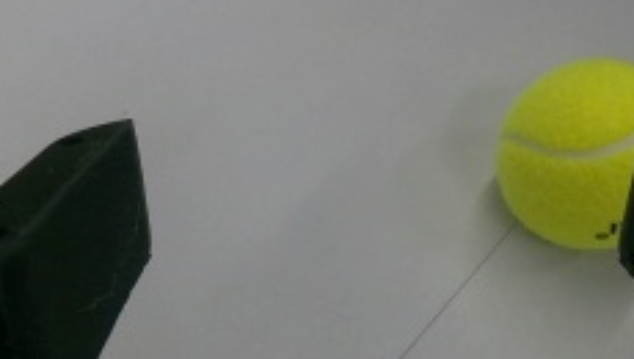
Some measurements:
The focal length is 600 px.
Between the spot at pixel column 607, row 53 and the spot at pixel column 519, row 302, which is at greater depth?
The spot at pixel column 607, row 53

Find out if the spot at pixel column 34, row 98 is farther than 0.3 metres from the camera
Write 1 for yes and 0 for no.
0

Tell which is farther away: the spot at pixel column 447, row 178 or the spot at pixel column 119, row 327.
The spot at pixel column 447, row 178

Find the real distance, not the image one, between the spot at pixel column 594, row 335 and the spot at pixel column 519, row 302.
0.028 metres

Does the spot at pixel column 594, row 335 lie beyond 0.3 metres of the camera? Write 1 for yes and 0 for no.
0

